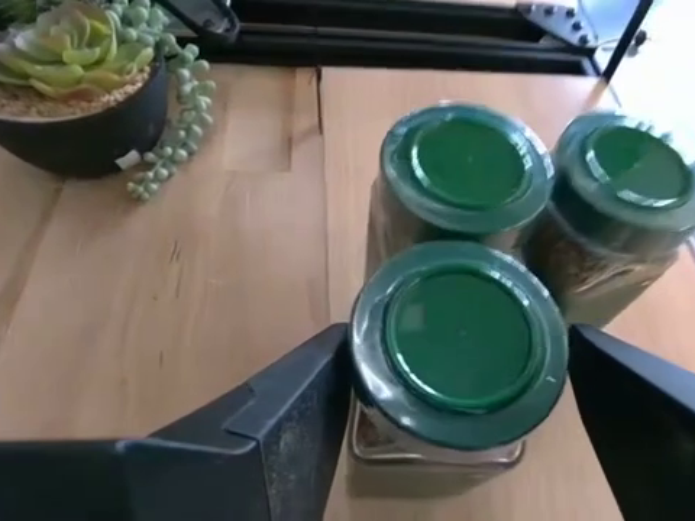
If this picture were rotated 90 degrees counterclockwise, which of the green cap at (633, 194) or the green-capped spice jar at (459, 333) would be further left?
the green cap

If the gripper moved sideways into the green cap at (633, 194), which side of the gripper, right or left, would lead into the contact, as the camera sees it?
right

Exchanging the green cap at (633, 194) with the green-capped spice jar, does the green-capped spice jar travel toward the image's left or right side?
right

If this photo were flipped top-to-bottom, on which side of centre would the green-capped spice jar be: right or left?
right

